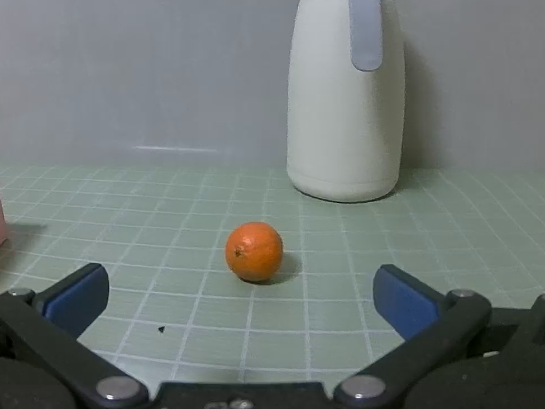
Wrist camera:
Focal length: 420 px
- If the white jug at <340, 86> were packed so it is in the same image column as the small fruit at <253, 250>, would that mean pushing it right?
- No.
- Could a hand that only just wraps around the small fruit at <253, 250> manage to wrap around the white jug at <340, 86>?
- No.
- Claim one: the small fruit at <253, 250> is bigger than the white jug at <340, 86>. Claim two: the white jug at <340, 86> is bigger than the small fruit at <253, 250>. Which claim is false, claim two or claim one?
- Claim one.
